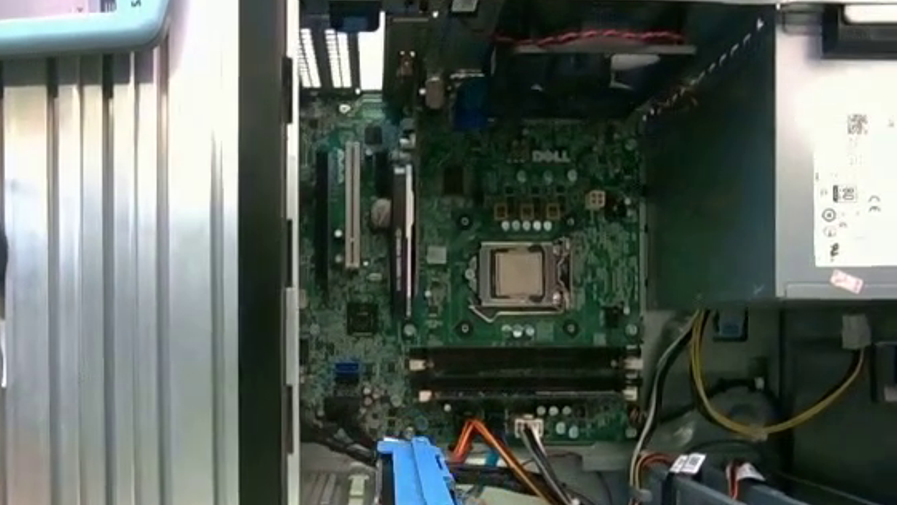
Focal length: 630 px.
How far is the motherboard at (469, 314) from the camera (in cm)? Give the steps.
Actual size ≈ 20.0 cm
Edge pixels: (468, 416), (472, 130)
Apparent size = √((472 − 468)² + (416 − 130)²) = 286 px
Depth = focal length × actual size / apparent size = 630 × 20.0 / 286 = 44.1 cm
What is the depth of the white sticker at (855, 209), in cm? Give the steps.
Actual size ≈ 7.7 cm
Edge pixels: (855, 109), (855, 266)
Apparent size = 266 − 109 = 157 px
Depth = focal length × actual size / apparent size = 630 × 7.7 / 157 = 30.9 cm
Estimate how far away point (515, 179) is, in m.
0.443
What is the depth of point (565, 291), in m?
0.439
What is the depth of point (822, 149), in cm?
30.5
